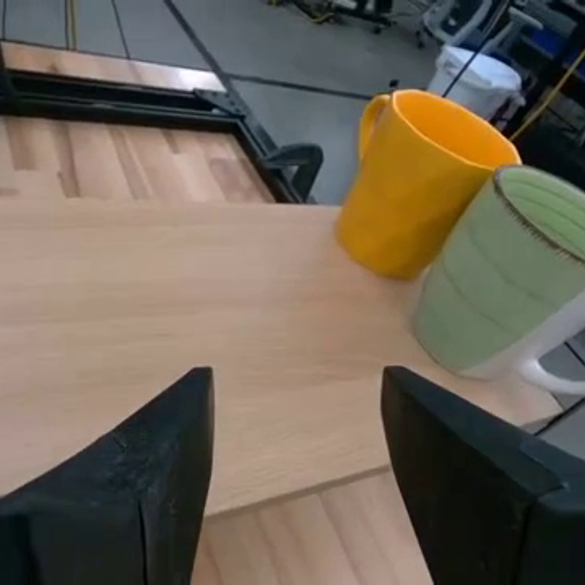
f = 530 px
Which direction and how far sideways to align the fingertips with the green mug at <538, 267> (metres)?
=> 0.125 metres right.
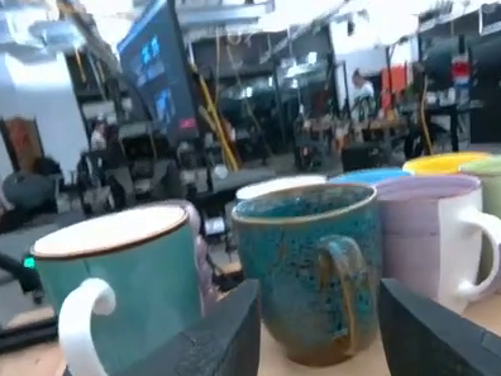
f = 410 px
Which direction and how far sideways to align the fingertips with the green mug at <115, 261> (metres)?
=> 0.103 metres left.
